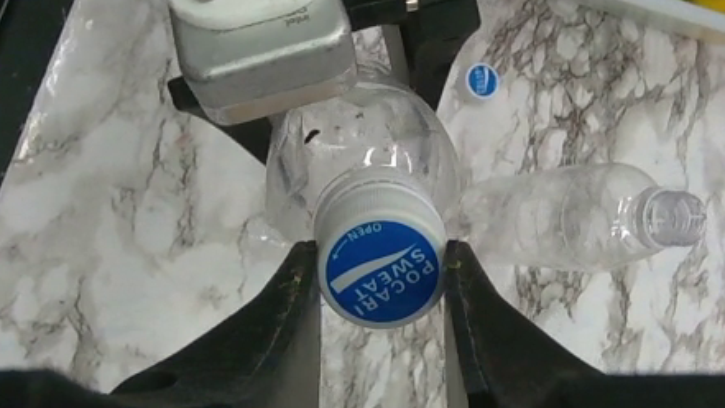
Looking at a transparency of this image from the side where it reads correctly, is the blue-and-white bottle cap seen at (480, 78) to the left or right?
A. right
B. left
A
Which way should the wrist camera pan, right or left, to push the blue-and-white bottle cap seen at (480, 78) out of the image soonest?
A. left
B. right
A
